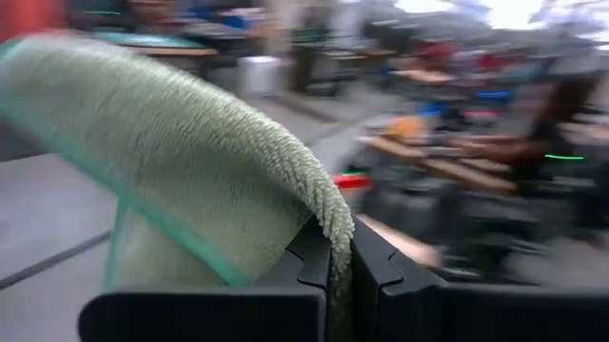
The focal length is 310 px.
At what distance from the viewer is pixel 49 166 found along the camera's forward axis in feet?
7.862

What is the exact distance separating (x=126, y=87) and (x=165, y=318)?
91 mm

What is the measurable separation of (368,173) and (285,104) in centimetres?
362.1

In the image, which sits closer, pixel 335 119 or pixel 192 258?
pixel 192 258

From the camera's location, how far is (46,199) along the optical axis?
2.046 metres

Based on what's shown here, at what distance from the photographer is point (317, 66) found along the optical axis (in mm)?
5655

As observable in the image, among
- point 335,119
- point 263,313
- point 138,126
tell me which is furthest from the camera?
point 335,119

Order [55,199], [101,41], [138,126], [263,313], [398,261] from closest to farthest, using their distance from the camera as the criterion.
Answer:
1. [263,313]
2. [398,261]
3. [138,126]
4. [55,199]
5. [101,41]

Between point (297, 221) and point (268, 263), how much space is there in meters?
0.017

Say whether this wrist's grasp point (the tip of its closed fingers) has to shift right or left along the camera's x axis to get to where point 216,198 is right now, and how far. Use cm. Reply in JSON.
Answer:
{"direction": "left", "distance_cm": 4.0}

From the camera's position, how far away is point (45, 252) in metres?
1.671

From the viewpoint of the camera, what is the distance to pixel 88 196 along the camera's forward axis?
7.147ft

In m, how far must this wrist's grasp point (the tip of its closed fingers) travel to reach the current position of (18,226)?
2.418

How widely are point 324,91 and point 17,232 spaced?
4.930m

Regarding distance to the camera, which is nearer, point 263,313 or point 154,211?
point 263,313

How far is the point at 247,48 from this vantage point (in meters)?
5.462

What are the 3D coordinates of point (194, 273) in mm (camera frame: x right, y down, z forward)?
(-40, 35, 109)

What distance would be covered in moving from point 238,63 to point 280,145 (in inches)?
226.22

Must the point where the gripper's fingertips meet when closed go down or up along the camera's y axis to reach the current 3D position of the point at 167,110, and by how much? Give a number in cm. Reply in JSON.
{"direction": "up", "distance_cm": 3.9}

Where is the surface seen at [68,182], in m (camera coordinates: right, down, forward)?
(-1.769, 0.069, 2.261)

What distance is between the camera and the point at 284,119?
4.651 meters

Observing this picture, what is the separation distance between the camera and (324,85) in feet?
18.984

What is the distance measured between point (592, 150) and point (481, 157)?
0.562 metres

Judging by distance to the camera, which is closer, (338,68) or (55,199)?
(55,199)

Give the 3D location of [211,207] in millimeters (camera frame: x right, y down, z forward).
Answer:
(-31, 11, 102)

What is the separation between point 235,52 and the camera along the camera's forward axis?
5.349m

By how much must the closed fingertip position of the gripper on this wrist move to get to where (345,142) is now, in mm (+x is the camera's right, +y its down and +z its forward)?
(539, -460, 4200)
